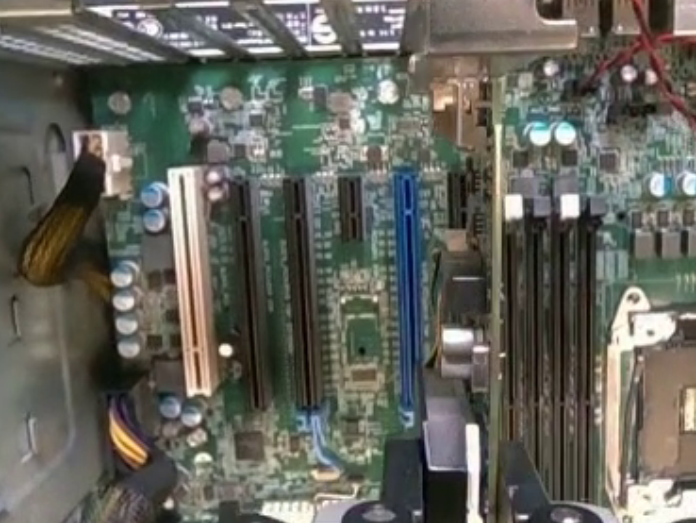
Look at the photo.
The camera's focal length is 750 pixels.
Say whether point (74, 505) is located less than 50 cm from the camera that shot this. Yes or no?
yes
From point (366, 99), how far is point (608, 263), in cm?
11.3 cm
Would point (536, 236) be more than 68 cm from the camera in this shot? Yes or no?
no
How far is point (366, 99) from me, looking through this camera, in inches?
11.0 in
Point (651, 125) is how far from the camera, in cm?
27.5 cm
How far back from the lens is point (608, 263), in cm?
28.4 cm
